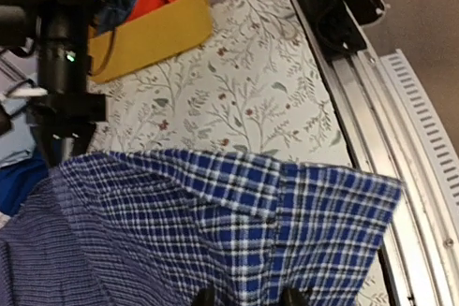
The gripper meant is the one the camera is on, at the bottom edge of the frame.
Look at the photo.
the blue checked shirt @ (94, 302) side relative to gripper (left/right): Left
forward reach from fingertips to the blue checked shirt: 18.2 centimeters
